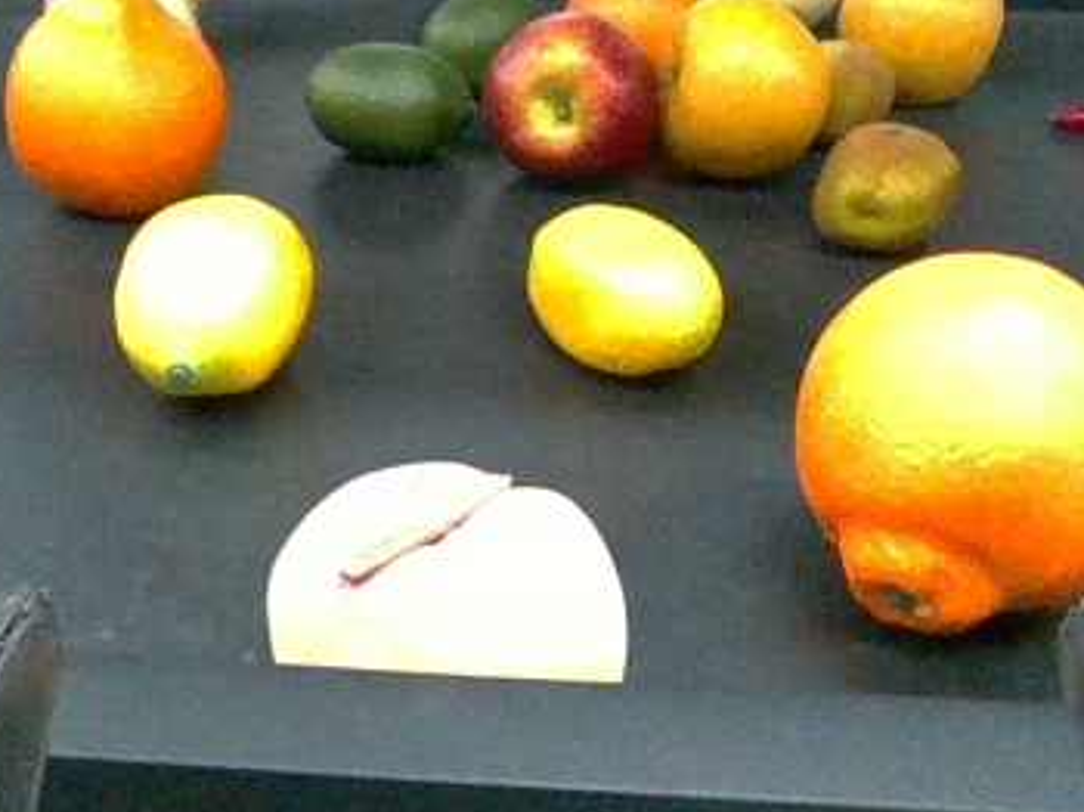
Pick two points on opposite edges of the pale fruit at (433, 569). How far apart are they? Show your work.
Actual span ~ 8.7 cm
Endpoints: (278, 560), (621, 580)
Apparent span = sqrt((621 - 278)**2 + (580 - 560)**2) = 344 px
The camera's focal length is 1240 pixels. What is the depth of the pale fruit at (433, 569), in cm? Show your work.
Distance from the camera = focal length * actual span / apparent span = 1240 * 8.7 / 344 = 31.4 cm
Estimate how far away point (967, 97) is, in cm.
70.3
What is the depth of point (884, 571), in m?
0.30
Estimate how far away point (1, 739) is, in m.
0.09
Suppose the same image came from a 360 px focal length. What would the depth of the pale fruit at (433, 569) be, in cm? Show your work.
Distance from the camera = focal length * actual span / apparent span = 360 * 8.7 / 344 = 9.1 cm
